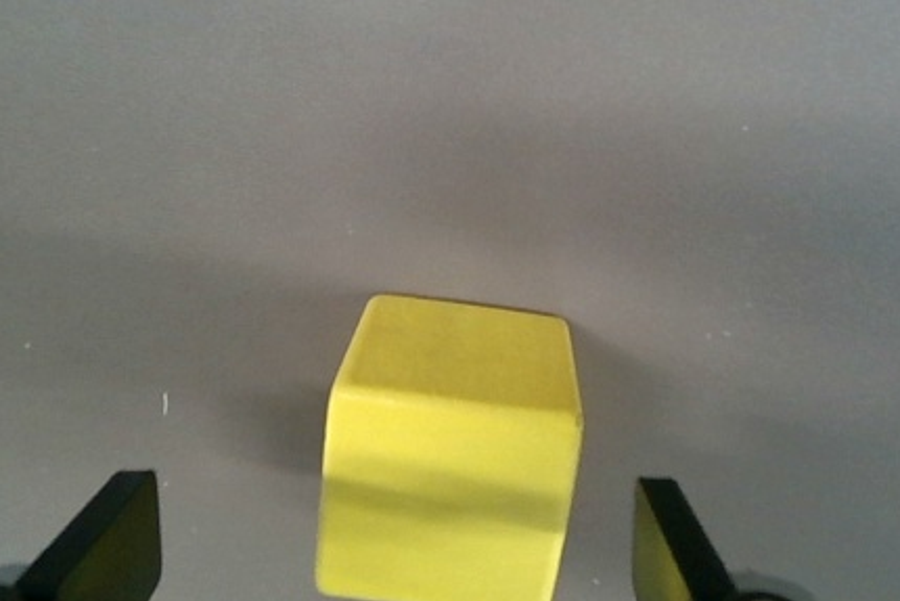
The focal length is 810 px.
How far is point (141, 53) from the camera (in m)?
0.189
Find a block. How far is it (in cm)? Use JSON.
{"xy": [455, 409], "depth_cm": 15.3}
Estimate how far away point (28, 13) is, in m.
0.189
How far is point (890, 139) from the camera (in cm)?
18.1
